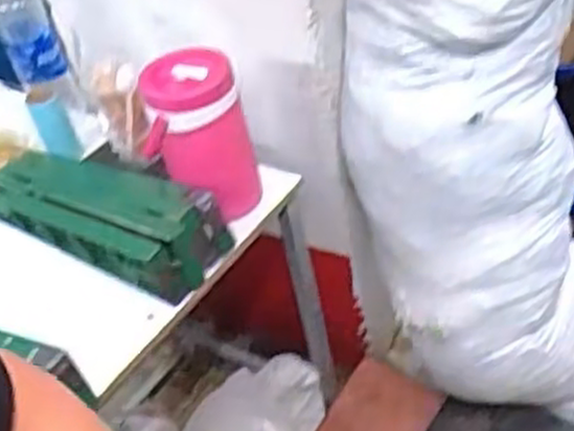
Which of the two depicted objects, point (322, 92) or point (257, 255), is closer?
point (322, 92)

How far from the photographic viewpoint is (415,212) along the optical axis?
1392mm

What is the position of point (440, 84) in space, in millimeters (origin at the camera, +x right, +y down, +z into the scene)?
(246, -211, 1263)

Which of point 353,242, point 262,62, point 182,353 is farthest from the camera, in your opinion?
point 182,353

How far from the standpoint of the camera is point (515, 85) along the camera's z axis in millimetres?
1277

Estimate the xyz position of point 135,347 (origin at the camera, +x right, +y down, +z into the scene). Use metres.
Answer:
(-0.216, 0.191, 1.217)

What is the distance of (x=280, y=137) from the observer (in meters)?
1.552

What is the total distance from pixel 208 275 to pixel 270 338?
0.713m

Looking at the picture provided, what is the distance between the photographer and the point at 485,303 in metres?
1.390

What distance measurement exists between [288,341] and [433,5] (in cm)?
98.0

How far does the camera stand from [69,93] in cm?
159.8

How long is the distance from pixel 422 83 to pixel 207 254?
1.426 ft

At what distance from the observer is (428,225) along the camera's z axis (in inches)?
54.46

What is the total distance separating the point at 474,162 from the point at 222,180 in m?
0.406

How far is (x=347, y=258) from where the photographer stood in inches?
67.09

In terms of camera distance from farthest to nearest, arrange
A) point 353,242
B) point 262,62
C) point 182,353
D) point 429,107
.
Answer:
1. point 182,353
2. point 353,242
3. point 262,62
4. point 429,107

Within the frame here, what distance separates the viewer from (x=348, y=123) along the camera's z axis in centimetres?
141.4

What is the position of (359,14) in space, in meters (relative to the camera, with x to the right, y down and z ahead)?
(0.118, -0.330, 1.301)

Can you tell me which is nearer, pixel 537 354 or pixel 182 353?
pixel 537 354

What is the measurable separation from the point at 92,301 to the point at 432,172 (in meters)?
0.572

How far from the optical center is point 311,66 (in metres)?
1.380

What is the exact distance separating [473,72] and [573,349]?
597mm
